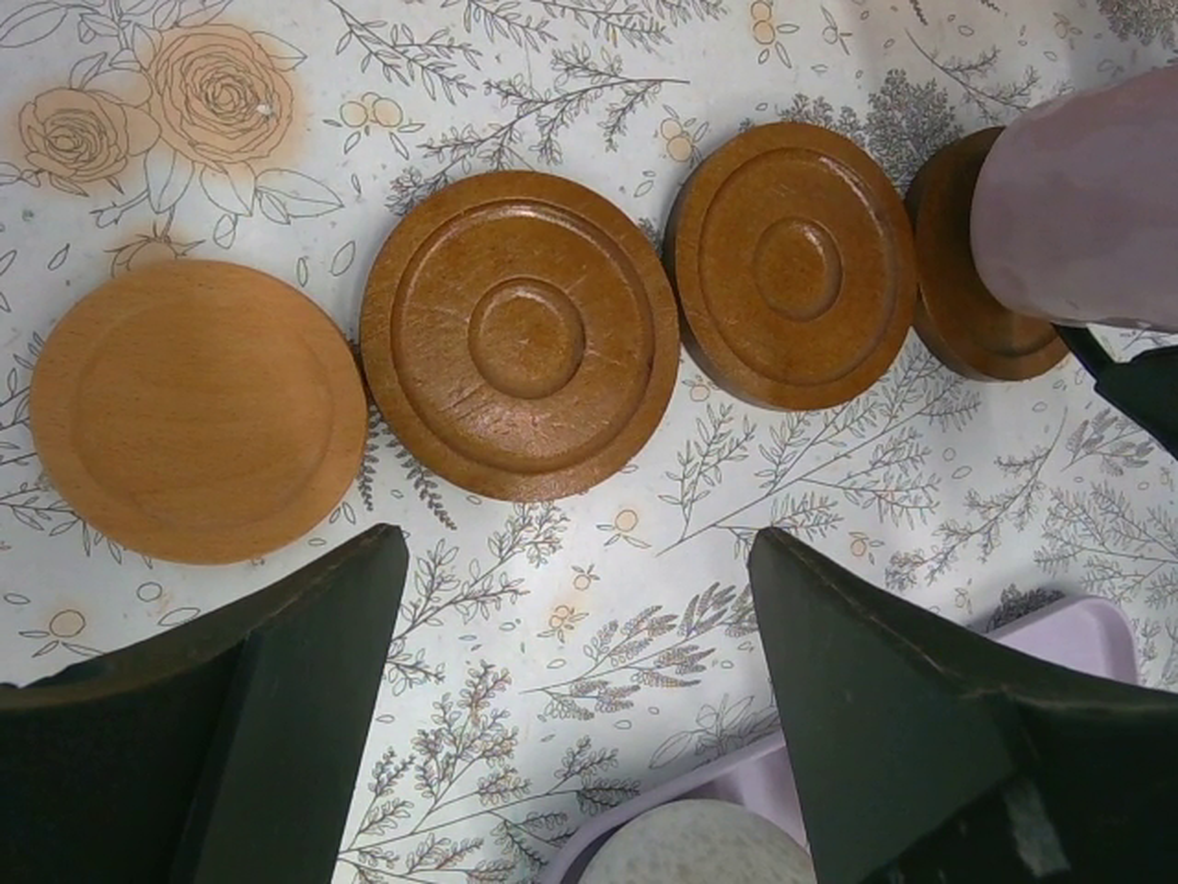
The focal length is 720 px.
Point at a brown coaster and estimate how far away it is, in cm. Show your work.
Pixel: (203, 413)
Endpoints: (198, 262), (198, 562)
Size in the image = 562 - 262 = 300 px
Actual size: about 8.8 cm
Distance = focal length * actual size / size in the image = 720 * 8.8 / 300 = 21.1 cm
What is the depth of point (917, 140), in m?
0.30
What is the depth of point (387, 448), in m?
0.23
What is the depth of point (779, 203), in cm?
26.9
